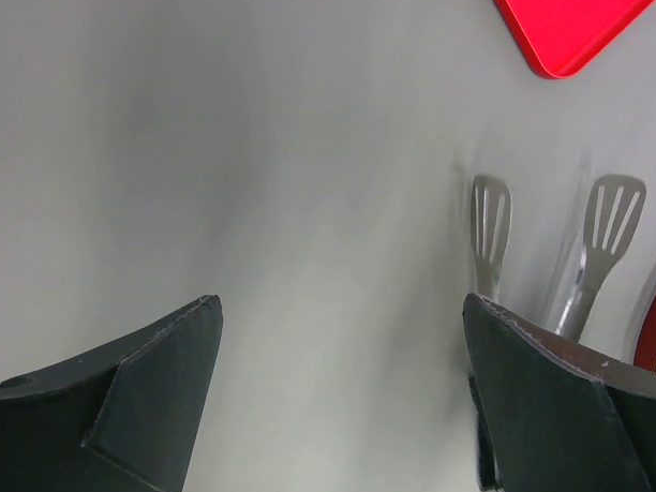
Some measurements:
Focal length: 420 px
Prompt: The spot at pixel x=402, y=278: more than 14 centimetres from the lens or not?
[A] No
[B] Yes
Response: [B] Yes

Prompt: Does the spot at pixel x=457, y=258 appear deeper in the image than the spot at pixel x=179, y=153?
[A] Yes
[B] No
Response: [A] Yes

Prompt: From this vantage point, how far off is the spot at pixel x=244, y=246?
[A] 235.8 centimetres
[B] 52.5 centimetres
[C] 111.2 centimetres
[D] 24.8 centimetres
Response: [D] 24.8 centimetres

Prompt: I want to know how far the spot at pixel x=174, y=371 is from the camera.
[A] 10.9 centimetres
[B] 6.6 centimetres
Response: [A] 10.9 centimetres

